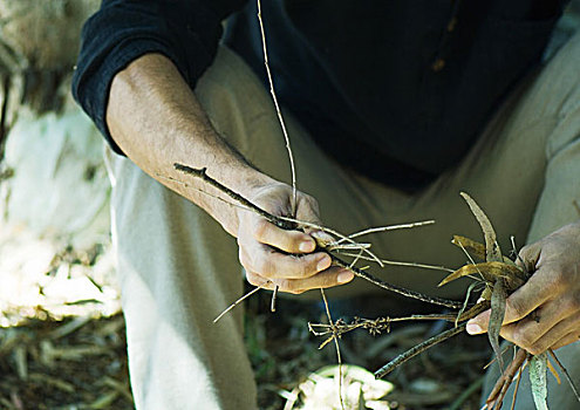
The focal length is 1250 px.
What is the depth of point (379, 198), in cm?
164.6
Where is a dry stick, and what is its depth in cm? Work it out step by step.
Pixel: (293, 224)
Opposite edges: (176, 163), (459, 306)
Span in pixels = √((459 - 176)² + (306 - 163)²) = 317 px
Physical span ≈ 28.4 cm
Distance = focal length × physical span / span in pixels = 1250 × 28.4 / 317 = 112.0 cm
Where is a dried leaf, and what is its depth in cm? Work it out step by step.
Pixel: (497, 319)
Opposite edges: (498, 278), (502, 373)
Span in pixels = √((502 - 498)² + (373 - 278)²) = 95 px
Physical span ≈ 8.7 cm
Distance = focal length × physical span / span in pixels = 1250 × 8.7 / 95 = 114.5 cm
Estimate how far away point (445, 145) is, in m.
1.59
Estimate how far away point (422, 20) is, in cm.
152.8
